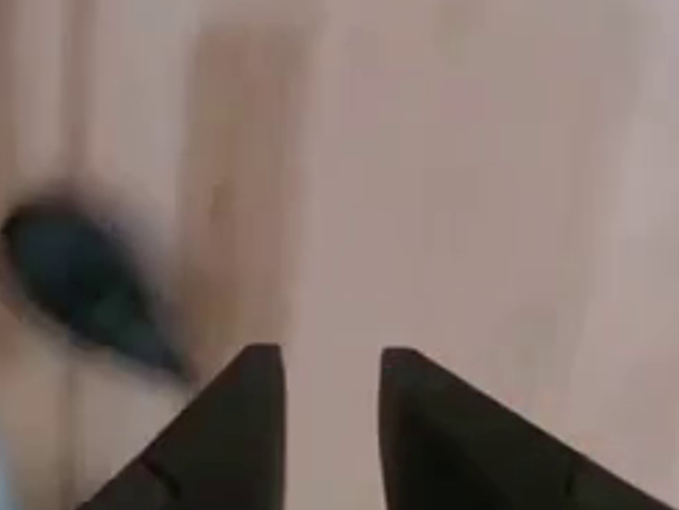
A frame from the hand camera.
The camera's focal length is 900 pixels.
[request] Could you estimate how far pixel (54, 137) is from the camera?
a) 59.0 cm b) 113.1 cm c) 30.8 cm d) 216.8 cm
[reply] c
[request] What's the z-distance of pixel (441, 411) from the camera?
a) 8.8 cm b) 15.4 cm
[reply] a
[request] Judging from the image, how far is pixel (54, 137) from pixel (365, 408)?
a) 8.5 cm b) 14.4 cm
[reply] b
